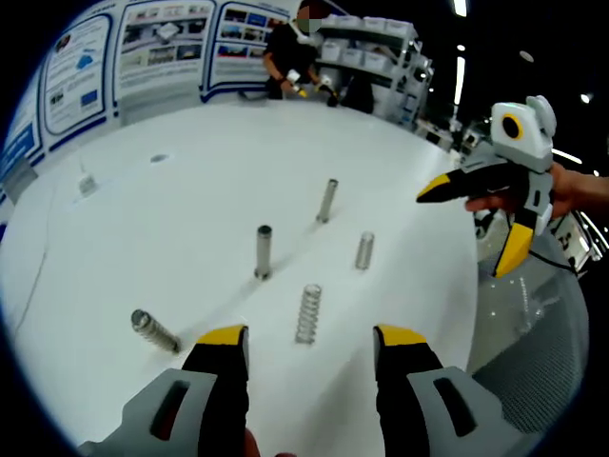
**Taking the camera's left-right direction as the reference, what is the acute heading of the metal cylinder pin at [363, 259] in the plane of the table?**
approximately 70 deg

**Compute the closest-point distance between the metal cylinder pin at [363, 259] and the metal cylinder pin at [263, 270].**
approximately 91 mm

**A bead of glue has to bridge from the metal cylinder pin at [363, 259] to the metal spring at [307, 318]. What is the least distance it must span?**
approximately 52 mm

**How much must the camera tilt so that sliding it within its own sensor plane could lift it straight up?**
approximately 42 deg

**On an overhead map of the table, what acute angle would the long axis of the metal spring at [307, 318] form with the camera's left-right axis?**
approximately 81 deg

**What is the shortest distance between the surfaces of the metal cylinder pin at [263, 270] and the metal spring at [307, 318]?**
approximately 34 mm

